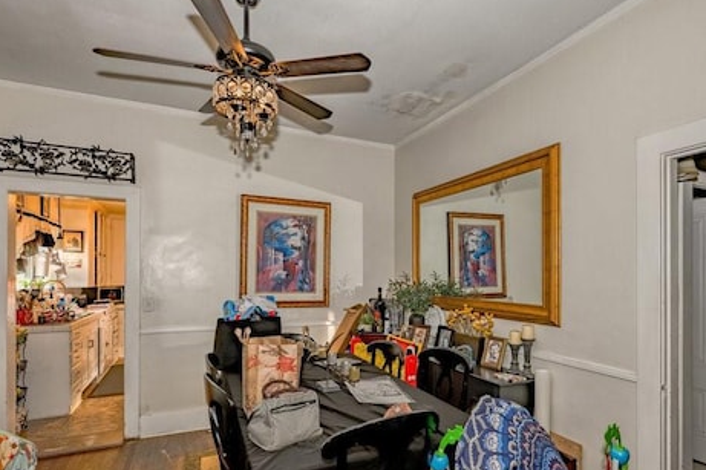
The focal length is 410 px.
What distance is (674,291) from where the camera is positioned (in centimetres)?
197

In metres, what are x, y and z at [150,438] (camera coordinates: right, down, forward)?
(-1.81, 1.85, 3.66)

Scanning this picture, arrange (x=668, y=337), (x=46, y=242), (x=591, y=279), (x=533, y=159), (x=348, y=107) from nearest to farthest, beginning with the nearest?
(x=668, y=337), (x=591, y=279), (x=533, y=159), (x=348, y=107), (x=46, y=242)

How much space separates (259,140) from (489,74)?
228 centimetres

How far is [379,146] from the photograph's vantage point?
189 inches

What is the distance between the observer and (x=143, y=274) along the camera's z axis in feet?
12.5

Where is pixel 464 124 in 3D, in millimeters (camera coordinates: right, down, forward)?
(991, -951, 3609)

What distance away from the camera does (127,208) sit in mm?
3798

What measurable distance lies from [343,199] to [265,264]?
1120mm

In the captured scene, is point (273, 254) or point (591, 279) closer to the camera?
point (591, 279)

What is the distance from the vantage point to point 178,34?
108 inches

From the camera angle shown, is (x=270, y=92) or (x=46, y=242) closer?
(x=270, y=92)

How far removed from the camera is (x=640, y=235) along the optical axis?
2.08 meters

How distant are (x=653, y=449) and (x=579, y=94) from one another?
2040mm

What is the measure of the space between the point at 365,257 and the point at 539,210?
224 centimetres

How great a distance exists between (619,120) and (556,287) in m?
1.04

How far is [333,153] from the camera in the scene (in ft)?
15.1

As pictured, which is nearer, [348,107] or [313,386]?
[313,386]

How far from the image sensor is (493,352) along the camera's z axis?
285 cm

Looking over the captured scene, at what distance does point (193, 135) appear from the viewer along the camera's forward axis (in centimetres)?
408

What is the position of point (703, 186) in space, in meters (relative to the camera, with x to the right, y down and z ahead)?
(2.19, -0.30, 2.45)

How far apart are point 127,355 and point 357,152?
10.0 ft

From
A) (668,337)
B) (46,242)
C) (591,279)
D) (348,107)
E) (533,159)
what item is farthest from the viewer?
(46,242)
